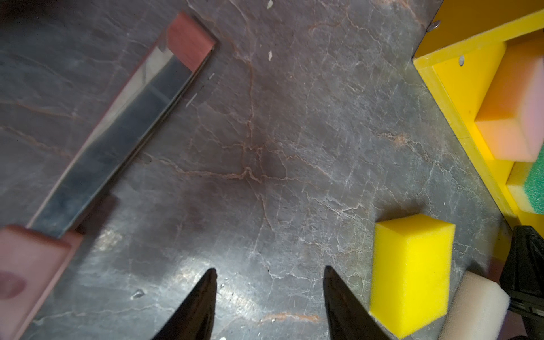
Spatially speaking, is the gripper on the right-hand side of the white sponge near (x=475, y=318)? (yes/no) no
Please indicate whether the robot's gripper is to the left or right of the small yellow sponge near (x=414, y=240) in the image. left
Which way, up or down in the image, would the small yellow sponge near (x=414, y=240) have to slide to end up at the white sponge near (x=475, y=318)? down
